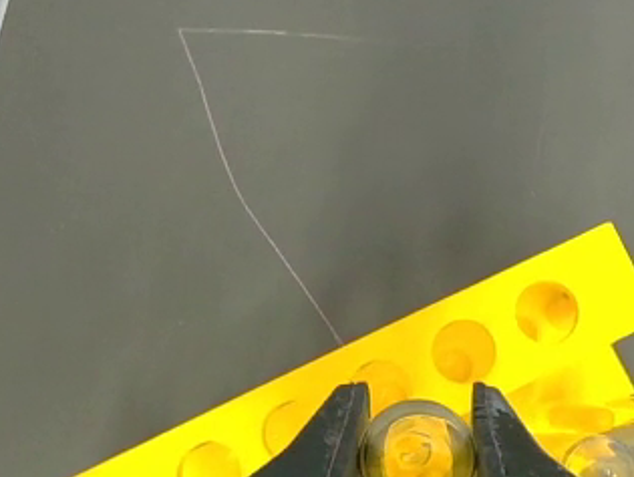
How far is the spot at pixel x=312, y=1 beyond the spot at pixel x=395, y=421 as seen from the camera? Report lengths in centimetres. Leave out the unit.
28.3

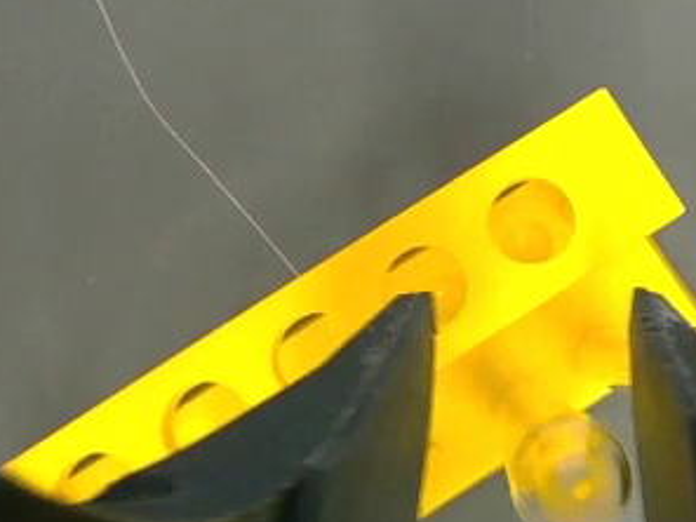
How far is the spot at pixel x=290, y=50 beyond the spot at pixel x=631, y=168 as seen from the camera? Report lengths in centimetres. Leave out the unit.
11.6

